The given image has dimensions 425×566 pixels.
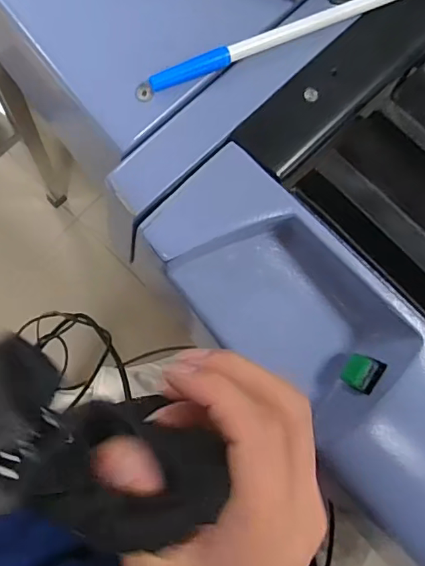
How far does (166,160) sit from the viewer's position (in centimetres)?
28.5

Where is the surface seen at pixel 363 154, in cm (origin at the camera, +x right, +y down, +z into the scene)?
(8.6, -7.9, 32.1)

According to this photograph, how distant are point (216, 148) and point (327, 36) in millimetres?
93

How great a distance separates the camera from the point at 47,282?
1213 mm

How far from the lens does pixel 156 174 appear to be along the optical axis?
281 millimetres

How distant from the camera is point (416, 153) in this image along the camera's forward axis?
0.31 metres

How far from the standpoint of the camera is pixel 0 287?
1.19 m

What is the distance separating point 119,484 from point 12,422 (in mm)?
61

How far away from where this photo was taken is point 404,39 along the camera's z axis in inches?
12.38

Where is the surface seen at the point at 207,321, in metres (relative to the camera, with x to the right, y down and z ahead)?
(-0.007, 0.022, 0.311)

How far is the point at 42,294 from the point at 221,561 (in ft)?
3.61

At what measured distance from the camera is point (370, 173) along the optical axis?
1.059 ft

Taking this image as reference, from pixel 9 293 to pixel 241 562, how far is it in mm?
1122

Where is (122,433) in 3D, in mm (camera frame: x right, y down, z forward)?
(-38, 59, 203)

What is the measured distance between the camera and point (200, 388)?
8.13 inches

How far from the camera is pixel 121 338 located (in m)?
1.23

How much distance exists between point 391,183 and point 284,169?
69 mm
